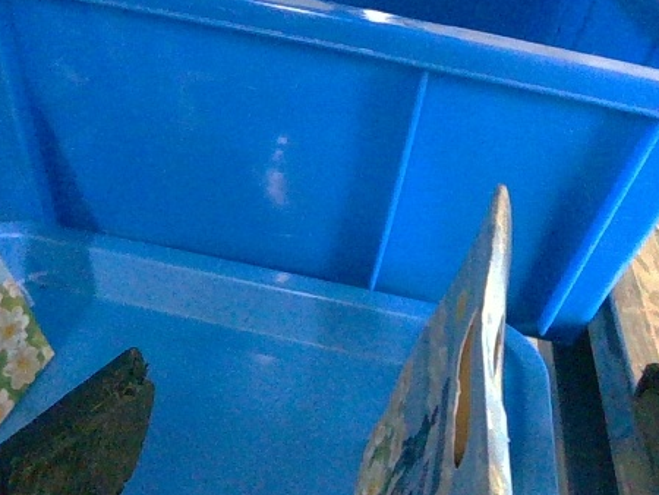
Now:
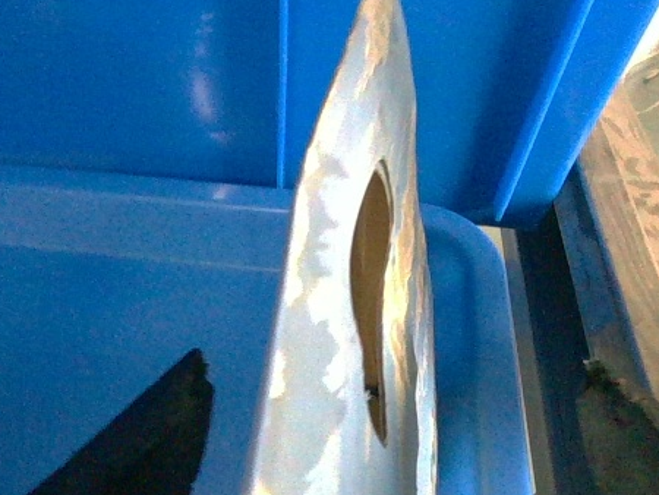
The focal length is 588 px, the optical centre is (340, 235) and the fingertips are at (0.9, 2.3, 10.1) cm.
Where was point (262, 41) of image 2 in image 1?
[376, 195]
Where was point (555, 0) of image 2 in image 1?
[599, 187]
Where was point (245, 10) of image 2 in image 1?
[367, 175]
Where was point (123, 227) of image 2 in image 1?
[233, 304]
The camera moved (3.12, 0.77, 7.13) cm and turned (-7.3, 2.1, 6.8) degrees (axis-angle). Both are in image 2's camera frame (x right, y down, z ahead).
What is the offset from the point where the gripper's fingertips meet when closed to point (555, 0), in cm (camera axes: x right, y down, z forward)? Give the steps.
Same point in image 1: (599, 187)
Lens distortion: small
Corrected for the turn = (599, 187) rotated by (7.3, -2.1, -6.8) degrees = (567, 82)
Disparity in y = 82 − 0 = 82 px
Pixels from centre = 82 − 235 = -153 px
Depth = (focal length × move down − pixels from centre × move ahead) / disparity = (588 × 0.77 − (-153) × 7.13) / 82 = (452.76 − (-1090.89)) / 82 = 1543.65 / 82 = 18.8 cm
Right of the camera = (x − centre x) × depth / focal length = (555 − 340) × 18.8 / 588 = 6.9 cm
Down from the camera = (y − centre y) × depth / focal length = (0 − 235) × 18.8 / 588 = -7.5 cm
From the fingertips = (right, down, depth) − fingertips = (6.9, -7.5, 18.8) − (0.9, 2.3, 10.1) = (6.0, -9.8, 8.7) cm
Is that point where the fingertips would close? no
